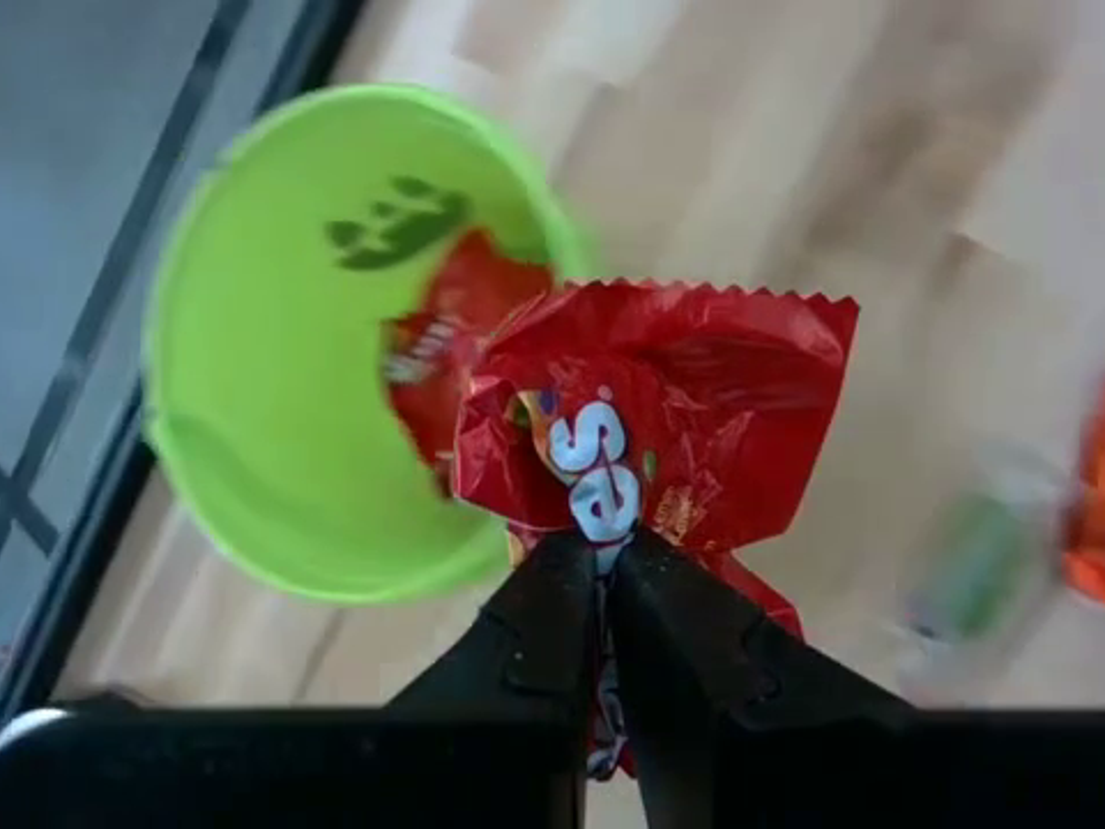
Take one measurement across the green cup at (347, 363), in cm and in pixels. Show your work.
Physical size ~ 14.5 cm
Opposite edges: (283, 589), (426, 91)
Size in the image = sqrt((426 - 283)**2 + (589 - 91)**2) = 518 px
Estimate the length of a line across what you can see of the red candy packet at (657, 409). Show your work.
Physical size ~ 5.6 cm
Opposite edges: (470, 377), (822, 438)
Size in the image = sqrt((822 - 470)**2 + (438 - 377)**2) = 357 px
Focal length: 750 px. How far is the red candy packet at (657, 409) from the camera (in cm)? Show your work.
Distance = focal length * physical size / size in the image = 750 * 5.6 / 357 = 11.8 cm
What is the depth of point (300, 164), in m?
0.236
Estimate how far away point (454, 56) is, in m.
0.328
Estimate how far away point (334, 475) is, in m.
0.278
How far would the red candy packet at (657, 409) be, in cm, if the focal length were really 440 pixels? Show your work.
Distance = focal length * physical size / size in the image = 440 * 5.6 / 357 = 6.9 cm
